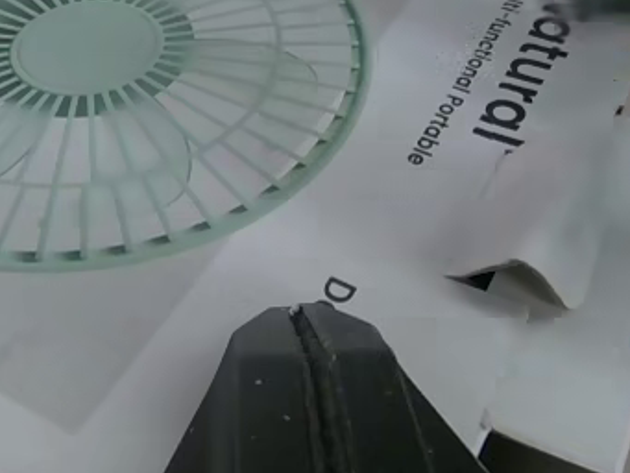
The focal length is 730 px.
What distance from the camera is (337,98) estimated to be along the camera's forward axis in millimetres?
128

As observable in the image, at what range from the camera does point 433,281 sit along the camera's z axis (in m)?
0.106

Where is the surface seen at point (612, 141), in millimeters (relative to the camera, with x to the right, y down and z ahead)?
(50, -16, 128)

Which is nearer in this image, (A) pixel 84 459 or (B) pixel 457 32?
(A) pixel 84 459

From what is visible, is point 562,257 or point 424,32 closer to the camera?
point 562,257

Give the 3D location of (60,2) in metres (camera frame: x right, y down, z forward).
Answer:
(-0.051, -0.047, 0.145)

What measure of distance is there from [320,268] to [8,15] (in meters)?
0.086

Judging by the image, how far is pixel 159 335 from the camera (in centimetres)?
9.5

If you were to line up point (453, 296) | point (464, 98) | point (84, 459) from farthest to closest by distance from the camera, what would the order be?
point (464, 98), point (453, 296), point (84, 459)

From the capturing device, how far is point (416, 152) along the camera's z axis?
0.397 ft

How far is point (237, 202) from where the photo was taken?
112 millimetres

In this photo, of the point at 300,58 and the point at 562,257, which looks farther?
the point at 300,58

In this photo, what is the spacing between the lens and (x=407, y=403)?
0.076 m

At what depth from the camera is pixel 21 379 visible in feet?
0.292

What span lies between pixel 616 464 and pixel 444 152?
0.177 feet

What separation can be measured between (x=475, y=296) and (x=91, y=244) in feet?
0.182

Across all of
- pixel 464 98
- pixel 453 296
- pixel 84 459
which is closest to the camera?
pixel 84 459

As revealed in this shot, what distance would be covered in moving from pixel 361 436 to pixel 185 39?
0.094 meters

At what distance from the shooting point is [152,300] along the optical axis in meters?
0.099

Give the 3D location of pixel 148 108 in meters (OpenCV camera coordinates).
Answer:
(-0.028, -0.022, 0.125)

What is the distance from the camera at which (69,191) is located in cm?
11.1

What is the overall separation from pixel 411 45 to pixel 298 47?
2.1 centimetres
